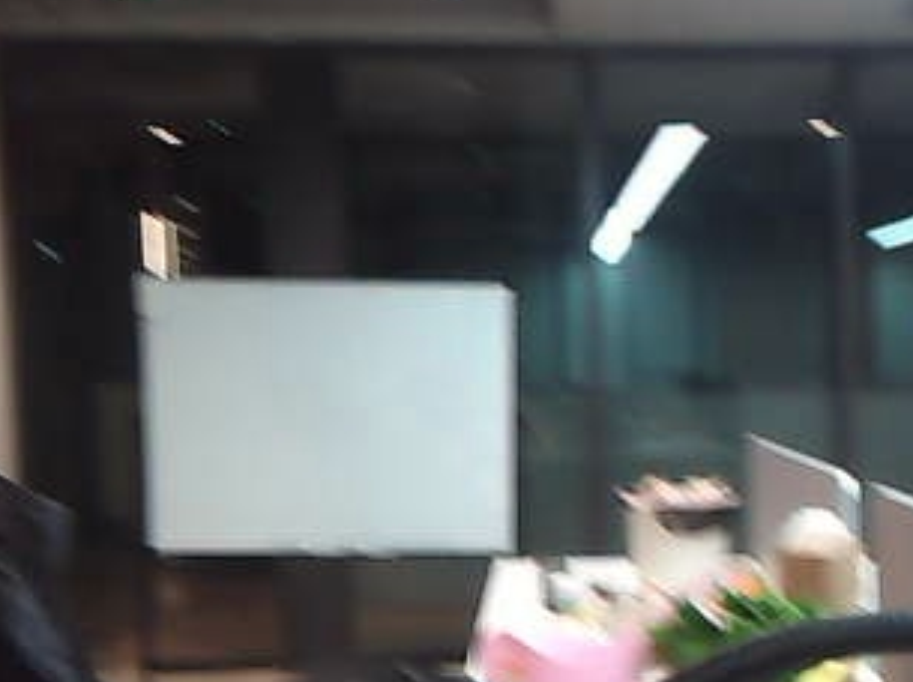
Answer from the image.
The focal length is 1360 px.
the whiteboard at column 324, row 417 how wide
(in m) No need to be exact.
About 0.8m.
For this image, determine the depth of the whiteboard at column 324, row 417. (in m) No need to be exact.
About 3.0m.
